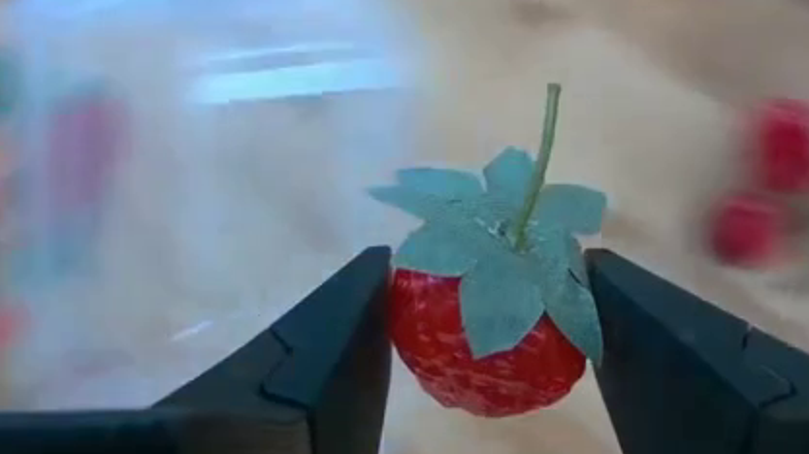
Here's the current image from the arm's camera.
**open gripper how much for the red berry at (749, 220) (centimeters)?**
It's about 2.1 centimeters across.

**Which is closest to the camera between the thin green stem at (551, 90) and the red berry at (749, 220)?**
The red berry sits closer.

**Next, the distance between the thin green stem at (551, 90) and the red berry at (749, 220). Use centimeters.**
Roughly 7.6 centimeters in a straight line.

